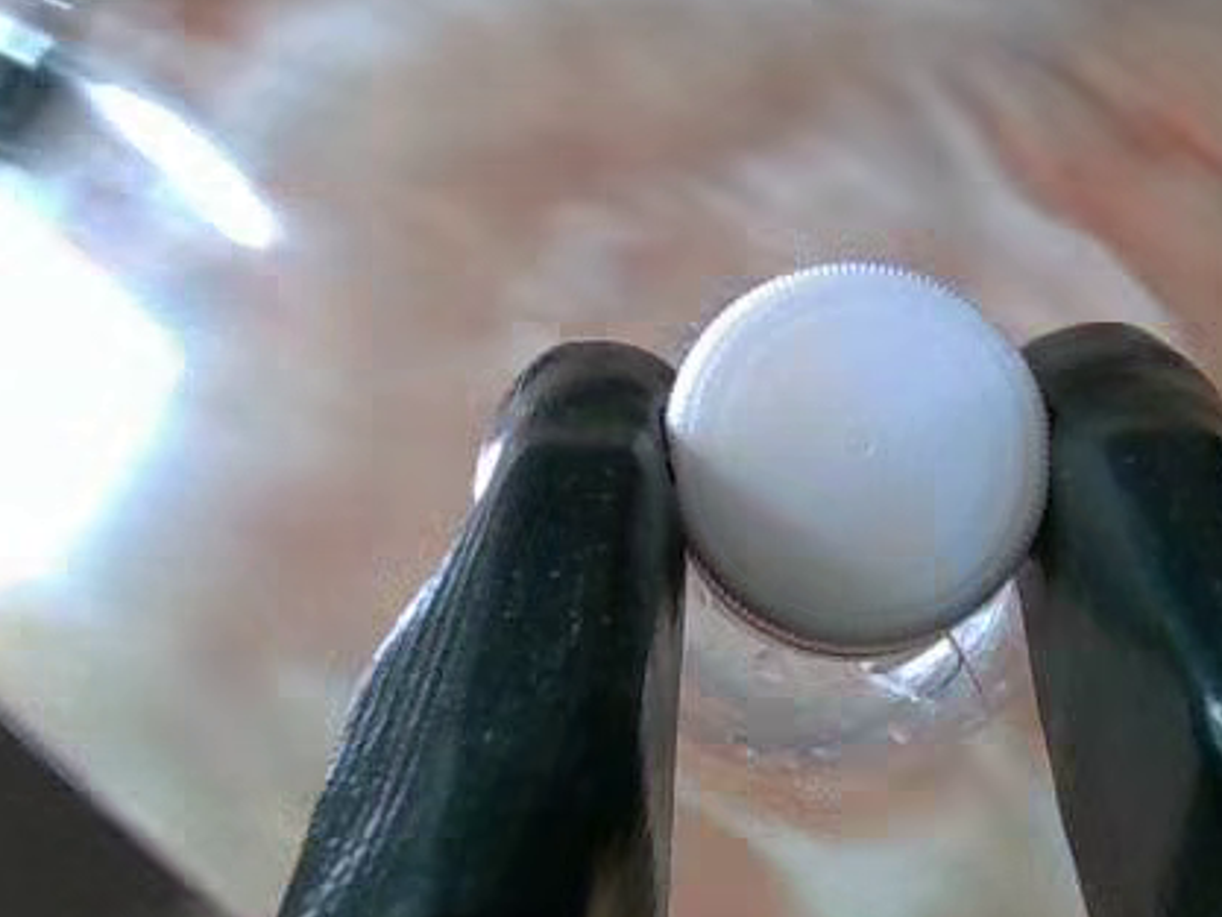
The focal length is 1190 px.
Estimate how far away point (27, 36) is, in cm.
42.7
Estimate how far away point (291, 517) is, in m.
0.306
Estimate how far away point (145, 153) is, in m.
0.386
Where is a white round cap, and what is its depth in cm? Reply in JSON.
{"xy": [854, 417], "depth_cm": 8.6}
